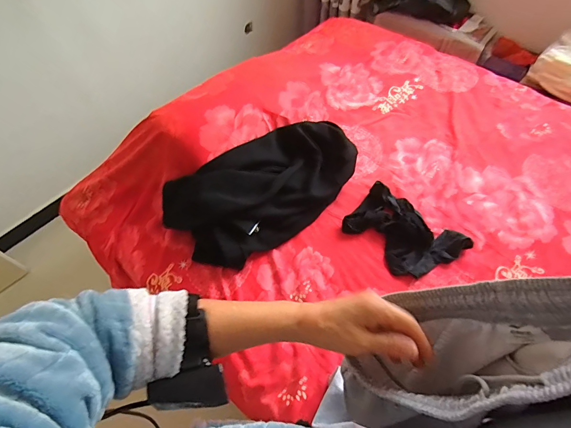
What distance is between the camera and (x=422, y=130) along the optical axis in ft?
4.30

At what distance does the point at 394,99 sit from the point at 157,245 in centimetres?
108.5

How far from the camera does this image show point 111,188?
3.767ft

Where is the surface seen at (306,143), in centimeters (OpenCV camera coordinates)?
(6.7, -22.9, 112.3)

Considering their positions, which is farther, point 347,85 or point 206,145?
point 347,85

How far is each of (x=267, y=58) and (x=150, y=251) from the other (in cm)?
92.9

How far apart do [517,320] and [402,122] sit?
1.14 metres

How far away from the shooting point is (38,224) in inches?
70.19

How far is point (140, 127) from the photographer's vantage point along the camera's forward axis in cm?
114.0

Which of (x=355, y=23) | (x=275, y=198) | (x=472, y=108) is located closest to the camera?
(x=275, y=198)

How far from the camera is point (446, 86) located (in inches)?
57.33

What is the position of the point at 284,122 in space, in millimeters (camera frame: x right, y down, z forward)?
(-7, -324, 1215)

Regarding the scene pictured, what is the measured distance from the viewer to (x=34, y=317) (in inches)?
10.03

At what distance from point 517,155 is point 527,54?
86.3cm

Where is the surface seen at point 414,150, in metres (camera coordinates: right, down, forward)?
(0.456, -0.228, 1.260)

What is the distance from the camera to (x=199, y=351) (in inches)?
12.37

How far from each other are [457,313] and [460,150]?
104.0 cm

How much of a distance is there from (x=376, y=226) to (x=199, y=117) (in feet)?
2.14

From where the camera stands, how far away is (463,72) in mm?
1515

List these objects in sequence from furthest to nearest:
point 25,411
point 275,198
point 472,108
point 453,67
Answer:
point 453,67 → point 472,108 → point 275,198 → point 25,411

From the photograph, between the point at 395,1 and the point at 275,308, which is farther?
the point at 395,1

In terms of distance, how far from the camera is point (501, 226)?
1081mm

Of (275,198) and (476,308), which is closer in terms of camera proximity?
(476,308)
